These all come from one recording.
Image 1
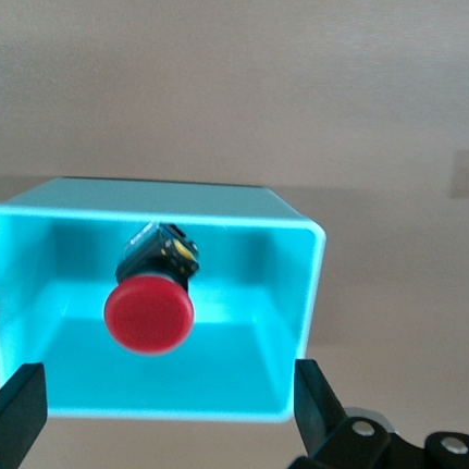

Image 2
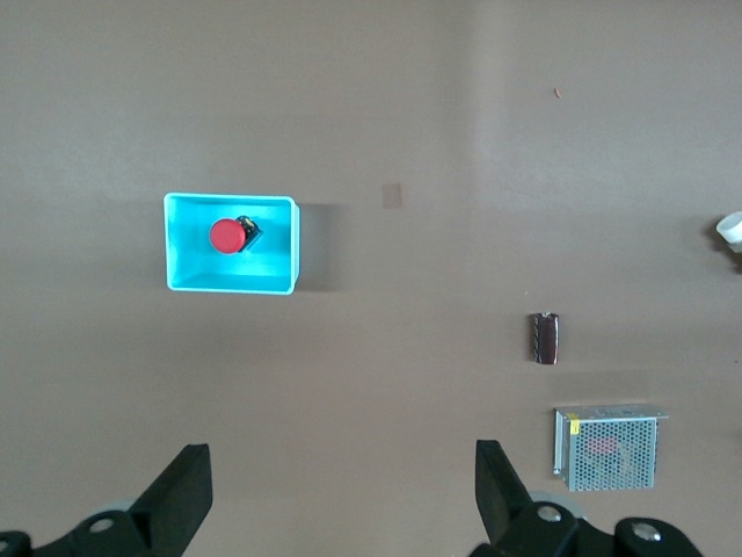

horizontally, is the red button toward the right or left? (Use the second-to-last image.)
left
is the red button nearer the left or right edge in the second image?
left
